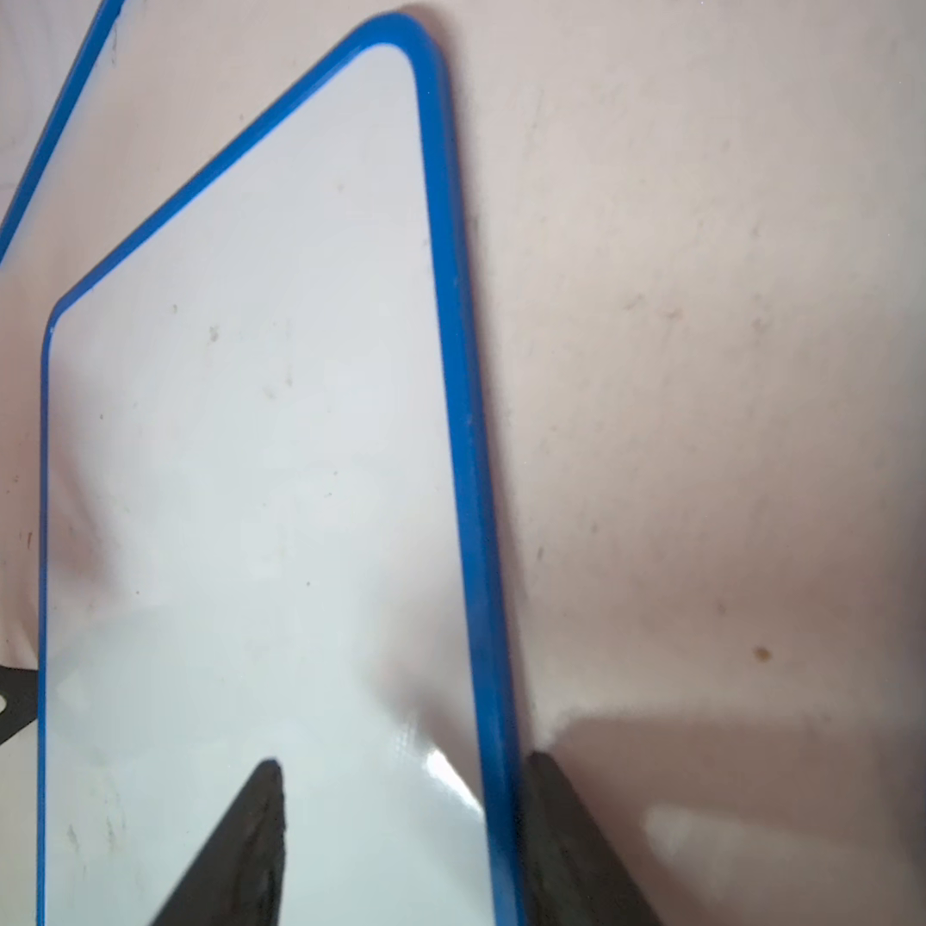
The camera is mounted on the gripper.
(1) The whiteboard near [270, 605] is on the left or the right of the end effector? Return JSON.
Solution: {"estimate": "left"}
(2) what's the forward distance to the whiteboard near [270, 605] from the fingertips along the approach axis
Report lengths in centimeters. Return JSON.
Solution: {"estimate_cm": 5.5}
